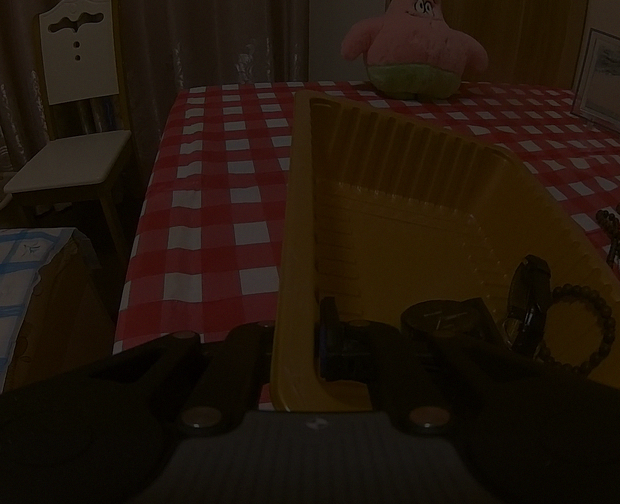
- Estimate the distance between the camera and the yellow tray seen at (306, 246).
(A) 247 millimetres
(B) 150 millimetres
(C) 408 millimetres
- B
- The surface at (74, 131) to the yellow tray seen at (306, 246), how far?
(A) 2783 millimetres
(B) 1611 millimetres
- B
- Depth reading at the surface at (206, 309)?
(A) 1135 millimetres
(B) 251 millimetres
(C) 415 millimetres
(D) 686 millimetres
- B
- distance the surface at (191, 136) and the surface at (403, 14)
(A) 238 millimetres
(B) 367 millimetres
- B
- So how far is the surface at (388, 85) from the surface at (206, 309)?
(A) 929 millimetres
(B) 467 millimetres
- B
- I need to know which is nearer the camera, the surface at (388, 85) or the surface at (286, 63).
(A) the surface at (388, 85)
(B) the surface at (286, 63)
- A
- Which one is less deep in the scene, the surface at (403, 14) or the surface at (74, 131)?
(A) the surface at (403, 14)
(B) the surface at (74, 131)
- A
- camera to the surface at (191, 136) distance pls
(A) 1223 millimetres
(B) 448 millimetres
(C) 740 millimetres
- B
